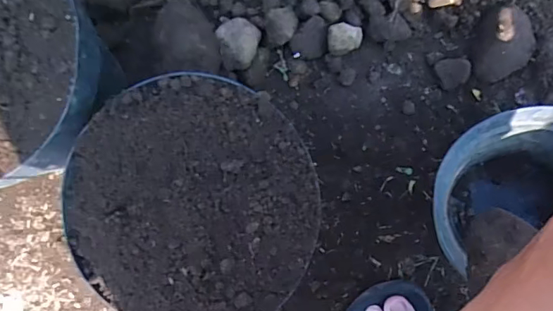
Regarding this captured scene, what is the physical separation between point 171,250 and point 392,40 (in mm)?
336

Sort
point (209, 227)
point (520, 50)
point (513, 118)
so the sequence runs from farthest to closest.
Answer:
point (520, 50)
point (513, 118)
point (209, 227)

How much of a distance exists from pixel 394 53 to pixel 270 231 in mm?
288

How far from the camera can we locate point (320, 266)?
0.53 m

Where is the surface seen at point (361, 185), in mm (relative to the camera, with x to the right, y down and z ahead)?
(98, 35, 527)

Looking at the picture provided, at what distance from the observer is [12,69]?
0.38 m

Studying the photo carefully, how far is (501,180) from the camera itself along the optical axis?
0.51 metres

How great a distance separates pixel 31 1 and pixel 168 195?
8.41 inches

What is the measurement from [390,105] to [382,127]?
0.03 meters

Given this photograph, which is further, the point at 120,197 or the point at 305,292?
the point at 305,292

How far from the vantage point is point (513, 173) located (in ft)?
1.67

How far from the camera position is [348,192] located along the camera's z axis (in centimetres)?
52.6

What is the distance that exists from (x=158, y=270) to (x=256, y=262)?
74 millimetres

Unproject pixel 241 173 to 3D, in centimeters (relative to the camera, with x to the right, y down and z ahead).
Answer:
(-2.8, 1.4, 36.9)

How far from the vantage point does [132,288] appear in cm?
36.1

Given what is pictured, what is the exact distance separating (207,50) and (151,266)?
244mm

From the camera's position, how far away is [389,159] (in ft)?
1.73

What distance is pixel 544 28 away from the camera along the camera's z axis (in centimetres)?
49.4

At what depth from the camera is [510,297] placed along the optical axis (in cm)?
22.3

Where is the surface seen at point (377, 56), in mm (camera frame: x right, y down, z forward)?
(119, -116, 533)

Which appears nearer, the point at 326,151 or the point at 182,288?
the point at 182,288

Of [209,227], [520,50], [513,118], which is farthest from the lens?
[520,50]

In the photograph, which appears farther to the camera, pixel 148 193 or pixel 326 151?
pixel 326 151
